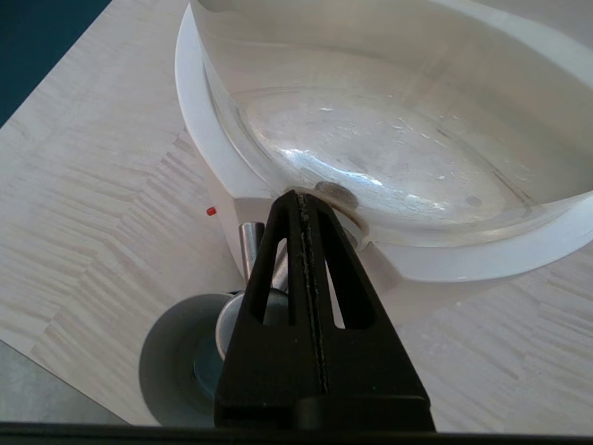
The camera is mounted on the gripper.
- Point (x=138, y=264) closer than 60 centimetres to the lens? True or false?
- True
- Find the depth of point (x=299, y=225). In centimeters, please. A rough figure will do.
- 11 centimetres
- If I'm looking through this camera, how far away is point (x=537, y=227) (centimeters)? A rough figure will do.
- 15 centimetres
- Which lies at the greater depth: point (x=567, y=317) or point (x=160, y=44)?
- Point (x=160, y=44)
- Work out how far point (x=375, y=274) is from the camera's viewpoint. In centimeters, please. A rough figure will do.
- 15 centimetres
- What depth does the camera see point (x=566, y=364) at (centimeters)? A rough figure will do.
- 33 centimetres
